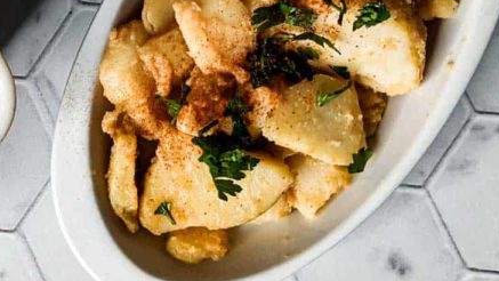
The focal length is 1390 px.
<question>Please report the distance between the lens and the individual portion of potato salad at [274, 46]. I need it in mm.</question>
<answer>Its depth is about 484 mm.</answer>
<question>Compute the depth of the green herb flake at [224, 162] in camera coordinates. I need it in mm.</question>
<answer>It's 474 mm away.</answer>
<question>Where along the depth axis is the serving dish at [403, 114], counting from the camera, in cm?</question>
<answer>The depth is 49.8 cm.</answer>
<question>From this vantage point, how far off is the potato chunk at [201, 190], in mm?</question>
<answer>I'd say 488 mm.</answer>
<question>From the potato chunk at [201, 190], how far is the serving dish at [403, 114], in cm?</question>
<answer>My estimate is 7.8 cm.</answer>
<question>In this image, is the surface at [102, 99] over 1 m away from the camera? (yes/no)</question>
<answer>No</answer>
